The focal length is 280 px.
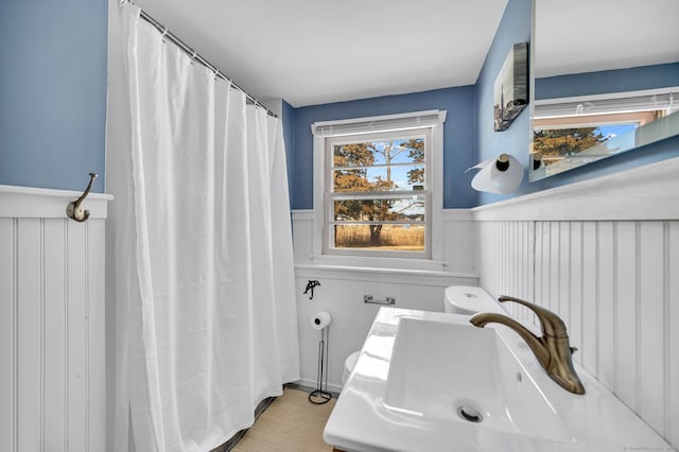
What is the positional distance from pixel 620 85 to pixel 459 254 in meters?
1.56

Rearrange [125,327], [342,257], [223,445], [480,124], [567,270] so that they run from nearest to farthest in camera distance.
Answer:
[567,270] → [125,327] → [223,445] → [480,124] → [342,257]

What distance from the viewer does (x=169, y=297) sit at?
1.21m

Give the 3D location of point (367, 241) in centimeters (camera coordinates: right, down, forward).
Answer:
(23, 12, 229)

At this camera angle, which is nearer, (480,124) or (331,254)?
(480,124)

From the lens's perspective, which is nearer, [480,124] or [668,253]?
[668,253]

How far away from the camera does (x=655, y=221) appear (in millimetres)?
482

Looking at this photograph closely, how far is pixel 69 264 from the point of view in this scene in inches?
35.8

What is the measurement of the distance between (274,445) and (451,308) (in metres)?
1.27

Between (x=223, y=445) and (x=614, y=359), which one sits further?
(x=223, y=445)

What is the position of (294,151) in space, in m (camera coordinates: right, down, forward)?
(-0.39, -0.65, 2.43)

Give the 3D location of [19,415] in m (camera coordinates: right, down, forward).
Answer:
(-0.90, 0.53, 0.79)

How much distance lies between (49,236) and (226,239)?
0.77 m

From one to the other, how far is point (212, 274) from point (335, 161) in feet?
4.55

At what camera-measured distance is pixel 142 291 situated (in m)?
1.03

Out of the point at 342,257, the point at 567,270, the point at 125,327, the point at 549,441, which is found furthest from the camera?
the point at 342,257

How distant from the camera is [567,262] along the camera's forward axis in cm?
77

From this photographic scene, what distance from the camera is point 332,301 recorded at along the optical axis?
2.17 metres

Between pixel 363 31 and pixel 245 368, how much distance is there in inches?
76.6

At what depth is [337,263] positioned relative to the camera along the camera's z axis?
229 cm

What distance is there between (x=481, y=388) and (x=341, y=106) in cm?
211

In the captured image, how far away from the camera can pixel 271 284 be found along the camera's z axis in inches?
74.2

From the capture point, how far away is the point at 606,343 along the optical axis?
1.98 feet
